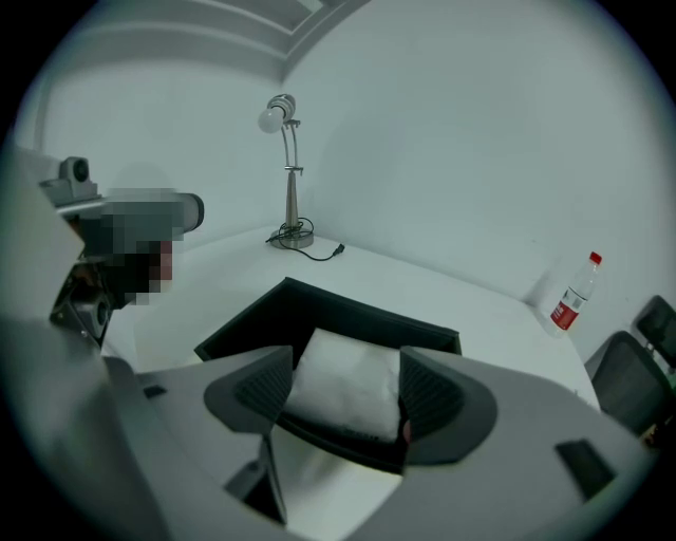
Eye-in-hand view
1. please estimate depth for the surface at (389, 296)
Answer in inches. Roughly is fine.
13
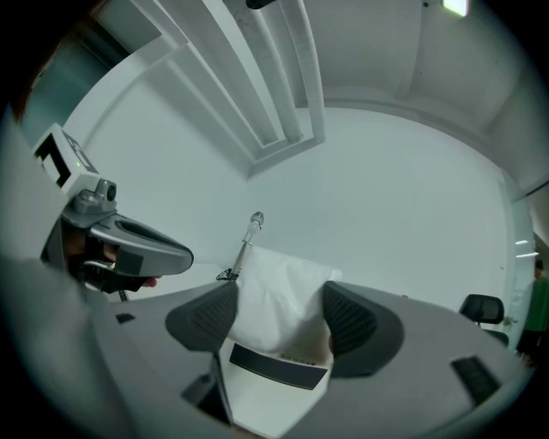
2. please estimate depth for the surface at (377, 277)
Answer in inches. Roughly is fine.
21
